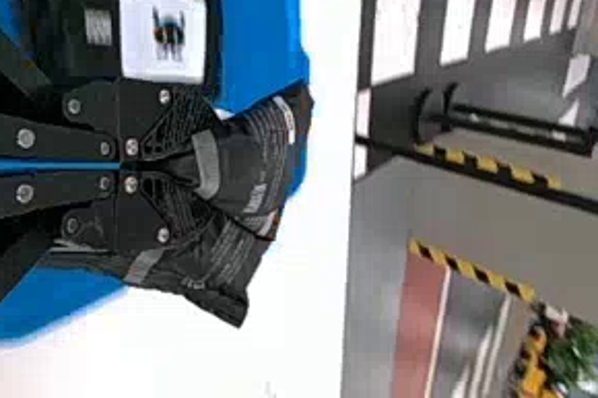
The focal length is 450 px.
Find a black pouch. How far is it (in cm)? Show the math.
Location: (114, 23)
Endpoints: (17, 3), (219, 44)
Size in pixels = √((219 - 17)² + (44 - 3)²) = 206 px
Physical size ≈ 12.9 cm
Depth = focal length · physical size / size in pixels = 450 · 12.9 / 206 = 28.2 cm
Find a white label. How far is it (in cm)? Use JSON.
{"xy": [163, 11], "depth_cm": 28.3}
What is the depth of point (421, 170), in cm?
267.9
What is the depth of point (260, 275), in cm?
49.1
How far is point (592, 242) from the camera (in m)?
2.218
